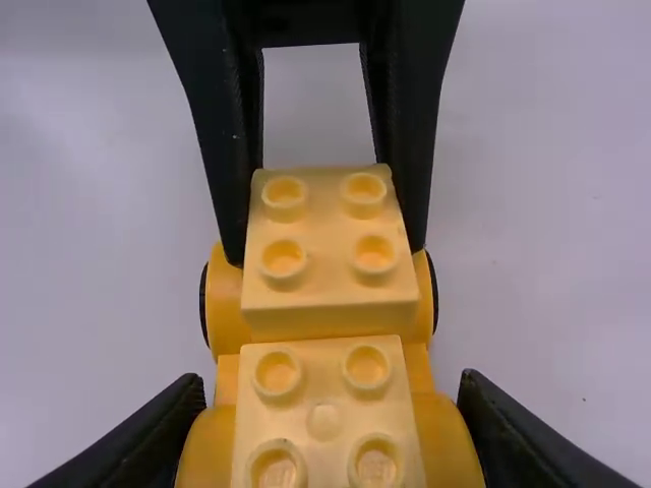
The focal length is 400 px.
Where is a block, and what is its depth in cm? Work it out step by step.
Location: (323, 412)
Endpoints: (236, 411), (412, 411)
Apparent size = 412 − 236 = 176 px
True size ≈ 3.1 cm
Distance from the camera = focal length × true size ÷ apparent size = 400 × 3.1 ÷ 176 = 7.0 cm
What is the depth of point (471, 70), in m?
0.217
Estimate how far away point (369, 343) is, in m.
0.076
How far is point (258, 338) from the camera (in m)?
0.081
